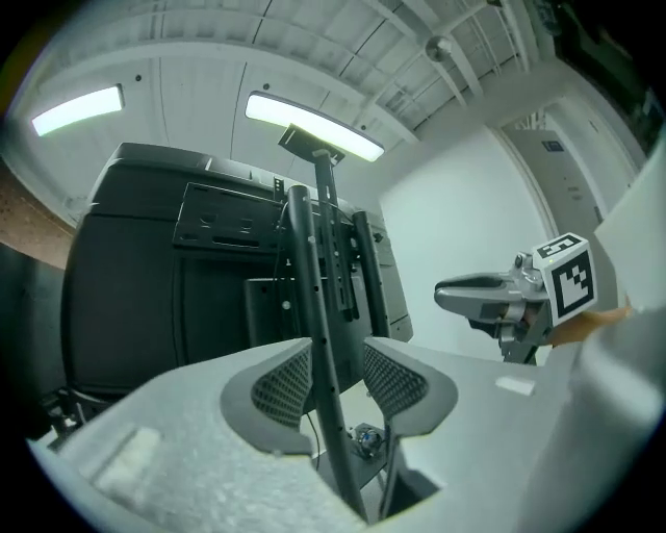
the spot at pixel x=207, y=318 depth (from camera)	22.9 centimeters
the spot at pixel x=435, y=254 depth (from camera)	132.0 centimeters
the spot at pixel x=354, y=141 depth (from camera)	112.1 centimeters
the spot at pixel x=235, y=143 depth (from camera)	122.0 centimeters
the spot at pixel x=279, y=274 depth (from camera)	32.3 centimeters
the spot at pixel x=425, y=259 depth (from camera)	141.0 centimeters
